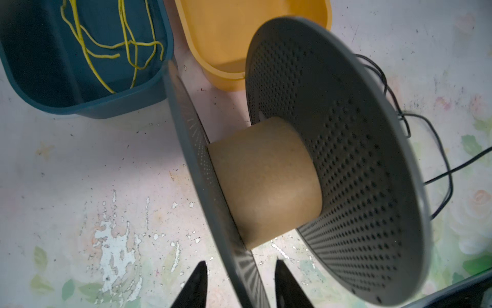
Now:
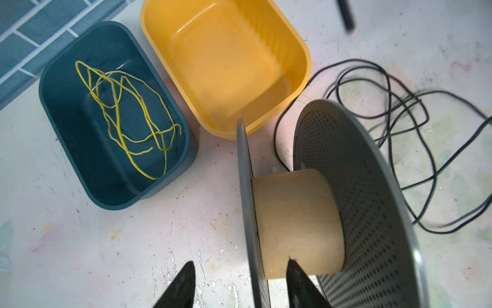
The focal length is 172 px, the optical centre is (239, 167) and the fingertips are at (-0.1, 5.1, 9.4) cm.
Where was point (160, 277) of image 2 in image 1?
[93, 215]
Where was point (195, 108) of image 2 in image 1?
[190, 34]
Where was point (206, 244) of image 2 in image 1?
[159, 193]
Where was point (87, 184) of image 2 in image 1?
[11, 68]
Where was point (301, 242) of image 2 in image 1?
[271, 202]
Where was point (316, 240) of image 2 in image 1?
[289, 197]
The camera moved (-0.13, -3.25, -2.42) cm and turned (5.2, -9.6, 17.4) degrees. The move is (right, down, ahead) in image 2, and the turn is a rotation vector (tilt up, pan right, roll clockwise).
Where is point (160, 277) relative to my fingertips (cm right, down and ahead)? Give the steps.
In image 1: (93, 215)
Lens distortion: small, but non-square pixels can throw off triangulation
Depth by eye ≈ 27.9 cm
Right of the camera ≈ -12.7 cm
Down from the camera ≈ 16.4 cm
Offset = (right, down, depth) - fingertips = (-12.7, 16.4, 27.9) - (-0.1, 5.1, 9.4) = (-12.6, 11.3, 18.5) cm
Would the fingertips close on that exact spot? no
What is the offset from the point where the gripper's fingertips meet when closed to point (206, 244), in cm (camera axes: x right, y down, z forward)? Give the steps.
In image 1: (159, 193)
Lens distortion: small, but non-square pixels can throw off triangulation
Depth by eye ≈ 27.5 cm
Right of the camera ≈ -5.2 cm
Down from the camera ≈ 11.3 cm
Offset = (right, down, depth) - fingertips = (-5.2, 11.3, 27.5) - (-0.1, 5.1, 9.4) = (-5.1, 6.2, 18.1) cm
Would the fingertips close on that exact spot? no
